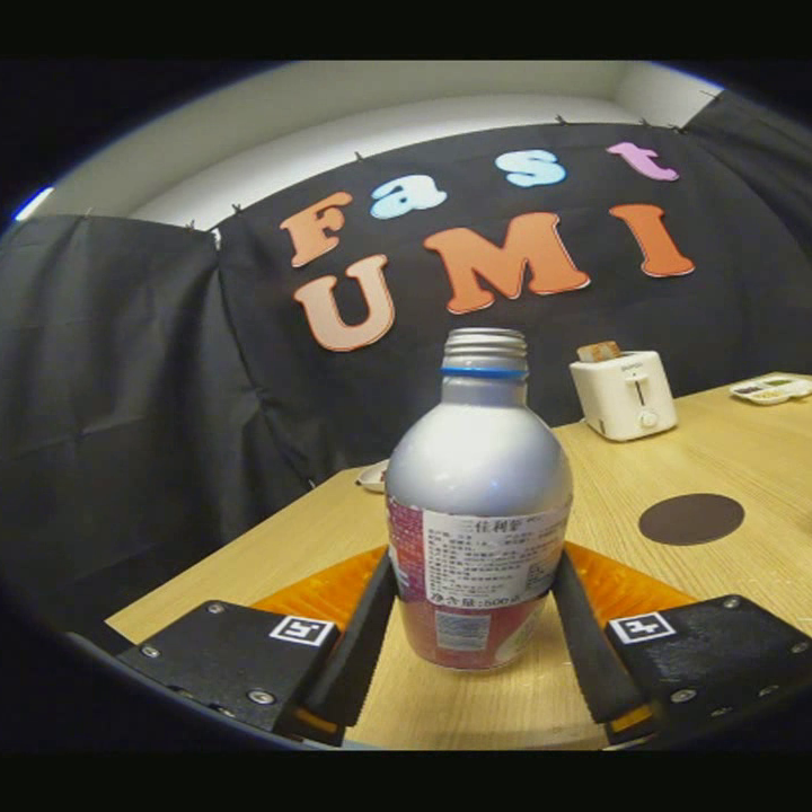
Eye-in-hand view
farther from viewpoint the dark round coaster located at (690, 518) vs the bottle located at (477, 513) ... the dark round coaster
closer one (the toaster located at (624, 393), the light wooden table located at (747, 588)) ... the light wooden table
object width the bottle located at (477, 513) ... 6cm
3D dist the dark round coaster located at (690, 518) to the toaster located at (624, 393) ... 35cm
